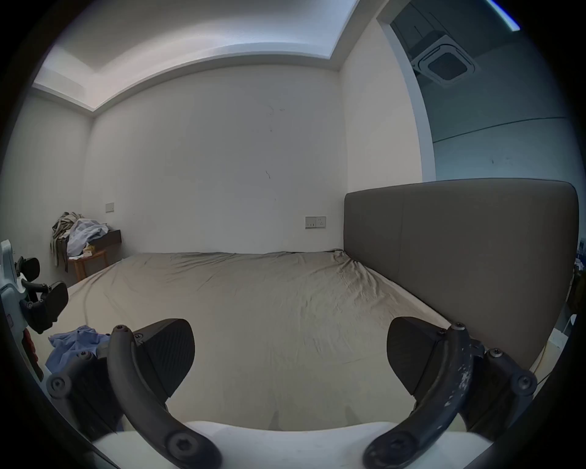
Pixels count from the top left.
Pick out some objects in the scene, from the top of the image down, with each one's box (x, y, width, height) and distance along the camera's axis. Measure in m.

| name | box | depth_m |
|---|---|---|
| white wall socket | [305, 216, 21, 13] | 1.419 |
| white light switch | [305, 217, 11, 12] | 1.414 |

